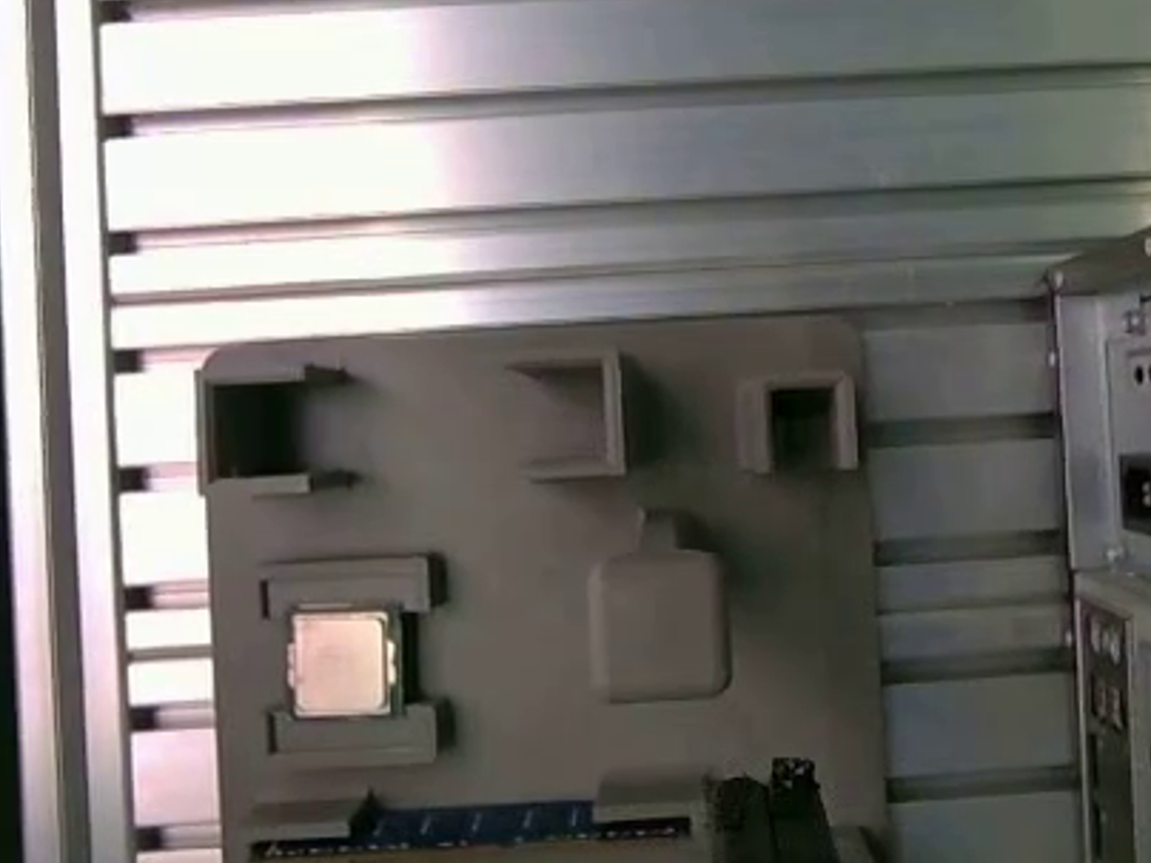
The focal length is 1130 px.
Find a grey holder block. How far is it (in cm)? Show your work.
Position in the image: (799, 420)
Edge pixels: (740, 426), (857, 420)
Size in the image = √((857 - 740)² + (426 - 420)²) = 117 px
Physical size ≈ 3.6 cm
Distance from the camera = focal length × physical size / size in the image = 1130 × 3.6 / 117 = 34.8 cm
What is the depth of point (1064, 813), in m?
0.380
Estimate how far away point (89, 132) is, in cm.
38.1
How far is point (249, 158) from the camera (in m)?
0.383
